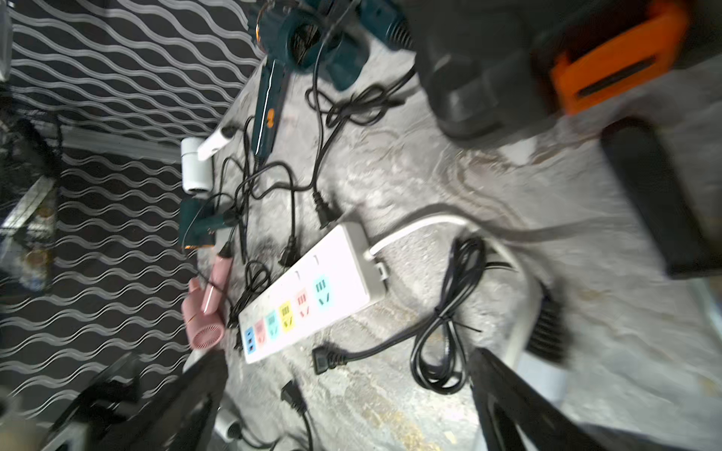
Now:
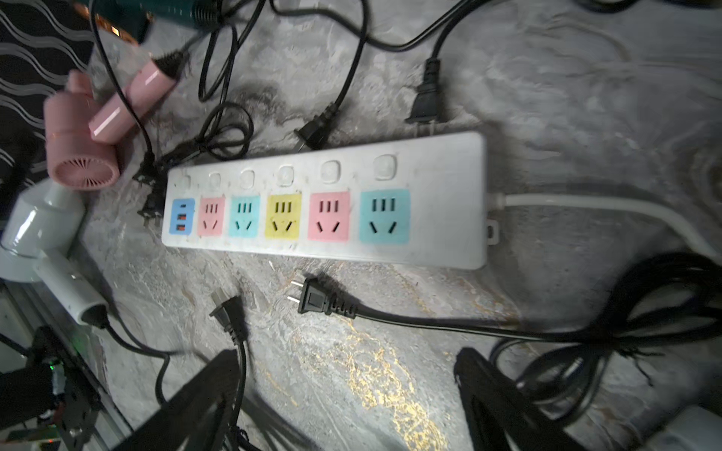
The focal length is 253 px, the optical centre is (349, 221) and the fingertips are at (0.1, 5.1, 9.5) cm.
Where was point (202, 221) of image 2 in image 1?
[258, 338]
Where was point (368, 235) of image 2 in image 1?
[320, 307]
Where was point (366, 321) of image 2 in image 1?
[353, 363]
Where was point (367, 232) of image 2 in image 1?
[320, 306]
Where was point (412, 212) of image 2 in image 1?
[331, 283]
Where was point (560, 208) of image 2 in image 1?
[407, 237]
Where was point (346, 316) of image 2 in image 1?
[340, 365]
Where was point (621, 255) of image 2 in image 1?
[445, 249]
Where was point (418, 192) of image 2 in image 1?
[330, 270]
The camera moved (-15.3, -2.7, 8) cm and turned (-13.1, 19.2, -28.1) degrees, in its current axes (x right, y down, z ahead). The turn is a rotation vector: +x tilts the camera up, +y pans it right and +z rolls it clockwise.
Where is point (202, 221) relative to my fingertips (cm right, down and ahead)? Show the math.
In image 1: (258, 338)
Lens distortion: small
With the camera's turn undone = (258, 338) rotated by (13.1, -19.2, 28.1) degrees = (115, 207)
Parallax in x = 115 − 202 = -87 px
Pixels from centre = 115 − 349 = -234 px
Depth = (focal length × move right − pixels from centre × move ahead) ÷ parallax = (253 × (-15.3) − (-234) × 8) ÷ (-87) = (-3870.9 − (-1872)) ÷ (-87) = -1998.9 ÷ (-87) = 23.0 cm
Right of the camera = (x − centre x) × depth ÷ focal length = (202 − 349) × 23.0 ÷ 253 = -13.4 cm
Down from the camera = (y − centre y) × depth ÷ focal length = (221 − 221) × 23.0 ÷ 253 = 0.0 cm
From the fingertips = (right, down, depth) − fingertips = (-13.4, 0.0, 23.0) − (0.1, 5.1, 9.5) = (-13.5, -5.1, 13.5) cm
Would closing now pinch that exact spot? no
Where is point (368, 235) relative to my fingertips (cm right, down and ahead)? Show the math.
In image 1: (320, 307)
Lens distortion: small
With the camera's turn undone = (320, 307) rotated by (13.1, -19.2, 28.1) degrees = (206, 207)
Parallax in x = 206 − 368 = -162 px
Pixels from centre = 206 − 349 = -143 px
Depth = (focal length × move right − pixels from centre × move ahead) ÷ parallax = (253 × (-15.3) − (-143) × 8) ÷ (-162) = (-3870.9 − (-1144)) ÷ (-162) = -2726.9 ÷ (-162) = 16.8 cm
Right of the camera = (x − centre x) × depth ÷ focal length = (368 − 349) × 16.8 ÷ 253 = 1.3 cm
Down from the camera = (y − centre y) × depth ÷ focal length = (235 − 221) × 16.8 ÷ 253 = 0.9 cm
From the fingertips = (right, down, depth) − fingertips = (1.3, 0.9, 16.8) − (0.1, 5.1, 9.5) = (1.2, -4.2, 7.3) cm
Would closing now pinch that exact spot? no
